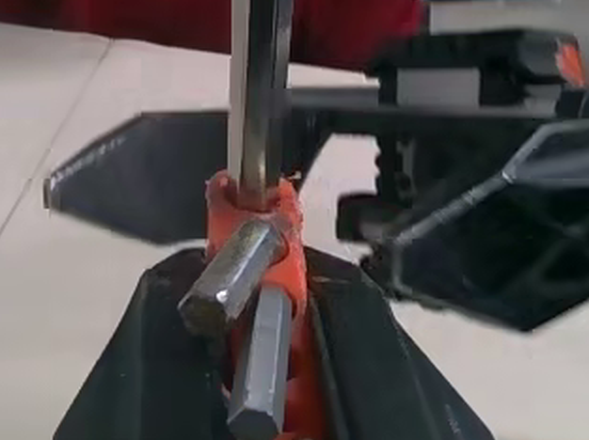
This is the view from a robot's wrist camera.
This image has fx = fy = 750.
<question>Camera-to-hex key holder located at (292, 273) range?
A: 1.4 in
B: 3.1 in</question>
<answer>B</answer>
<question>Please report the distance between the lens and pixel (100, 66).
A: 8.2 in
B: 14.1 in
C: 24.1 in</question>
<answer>C</answer>
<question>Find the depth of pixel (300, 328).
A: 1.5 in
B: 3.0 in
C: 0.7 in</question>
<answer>B</answer>
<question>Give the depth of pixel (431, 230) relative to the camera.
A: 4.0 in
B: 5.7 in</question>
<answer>A</answer>
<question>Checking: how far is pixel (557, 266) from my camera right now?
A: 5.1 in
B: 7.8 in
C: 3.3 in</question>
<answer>A</answer>
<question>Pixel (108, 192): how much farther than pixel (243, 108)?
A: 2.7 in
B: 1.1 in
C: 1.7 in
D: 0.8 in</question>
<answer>C</answer>
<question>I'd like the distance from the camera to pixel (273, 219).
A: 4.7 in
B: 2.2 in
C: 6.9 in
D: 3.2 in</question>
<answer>D</answer>
